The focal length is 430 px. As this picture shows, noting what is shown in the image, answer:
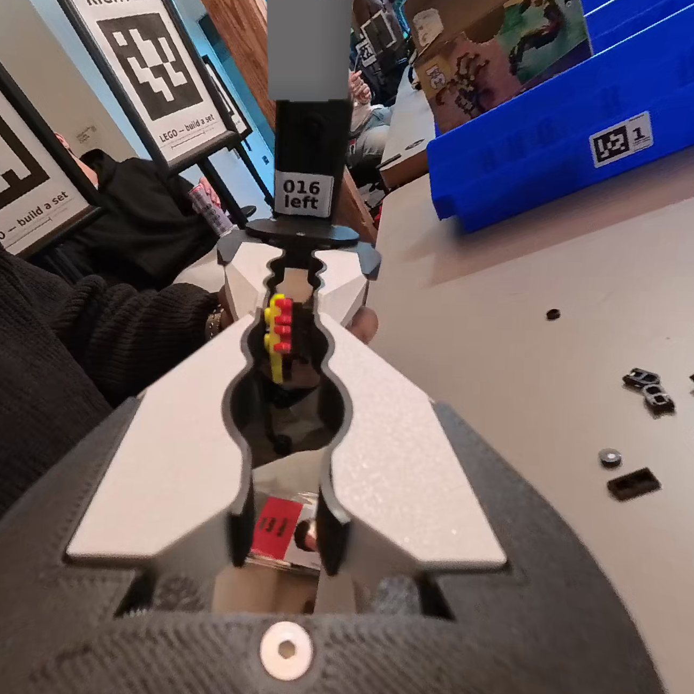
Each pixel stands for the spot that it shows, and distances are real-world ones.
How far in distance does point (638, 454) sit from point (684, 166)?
0.285 m

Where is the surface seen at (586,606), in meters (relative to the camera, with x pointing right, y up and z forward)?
(0.031, -0.035, 0.063)

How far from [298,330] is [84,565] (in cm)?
11.2

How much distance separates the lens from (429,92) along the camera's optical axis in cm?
47.2

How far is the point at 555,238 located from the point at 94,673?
410 millimetres

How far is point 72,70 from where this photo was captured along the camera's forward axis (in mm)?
3158

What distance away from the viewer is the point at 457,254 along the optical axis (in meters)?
0.443

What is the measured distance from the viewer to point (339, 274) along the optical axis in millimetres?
212

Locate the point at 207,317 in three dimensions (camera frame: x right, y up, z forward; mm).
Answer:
(-116, 24, 339)

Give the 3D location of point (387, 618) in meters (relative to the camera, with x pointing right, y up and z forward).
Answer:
(0.004, -0.034, 0.054)

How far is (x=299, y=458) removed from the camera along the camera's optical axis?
306 mm

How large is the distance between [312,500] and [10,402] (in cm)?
18.3

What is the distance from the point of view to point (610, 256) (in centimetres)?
33.0

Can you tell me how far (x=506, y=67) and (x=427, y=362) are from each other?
12.63 inches

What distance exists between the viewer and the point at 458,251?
1.467 feet

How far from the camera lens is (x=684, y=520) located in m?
0.180

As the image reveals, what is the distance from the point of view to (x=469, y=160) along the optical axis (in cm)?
41.5
